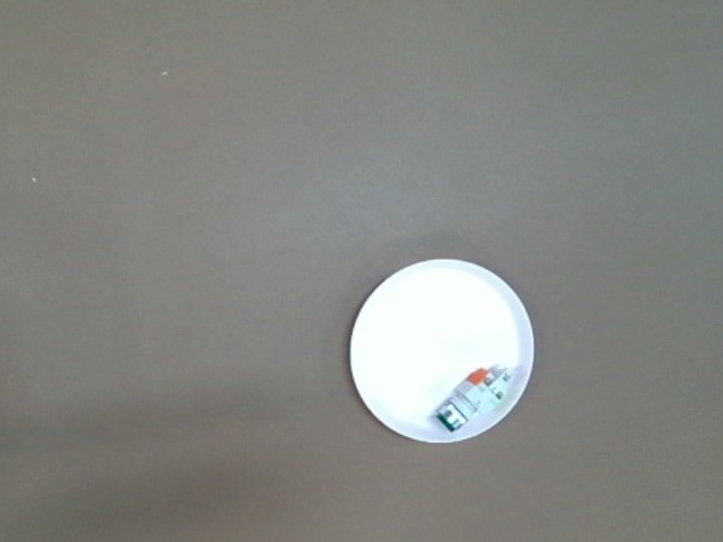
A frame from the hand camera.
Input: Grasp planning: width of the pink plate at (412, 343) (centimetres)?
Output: About 18.8 centimetres.
